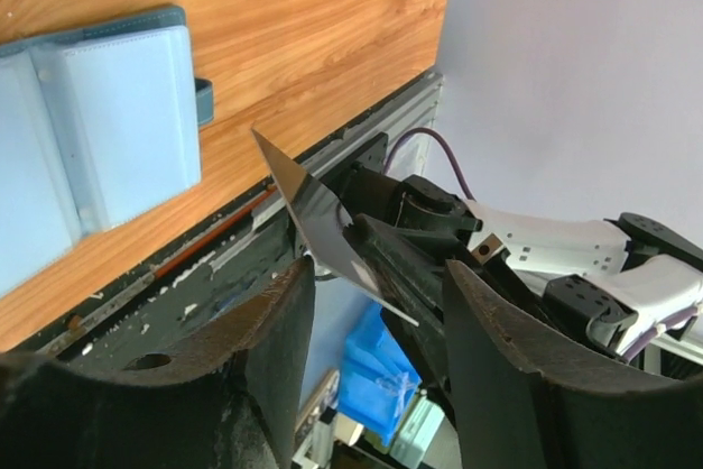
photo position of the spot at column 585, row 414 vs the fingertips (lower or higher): lower
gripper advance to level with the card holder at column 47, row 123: 0.075m
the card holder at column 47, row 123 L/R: left
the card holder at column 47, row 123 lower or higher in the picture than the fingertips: higher
